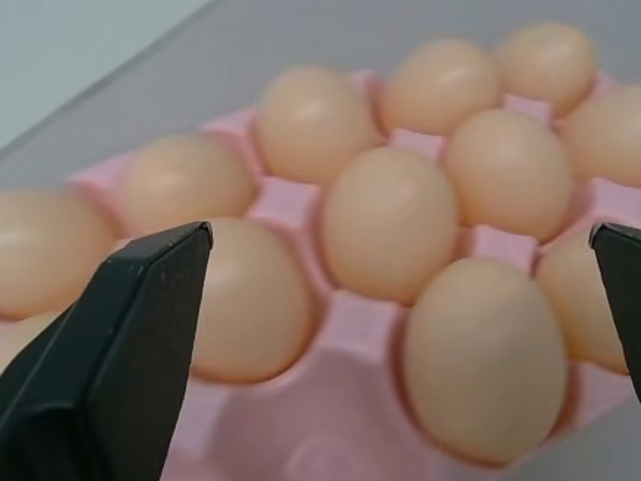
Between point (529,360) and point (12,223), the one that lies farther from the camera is point (12,223).
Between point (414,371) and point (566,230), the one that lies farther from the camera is point (566,230).
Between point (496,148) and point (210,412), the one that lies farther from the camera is point (496,148).
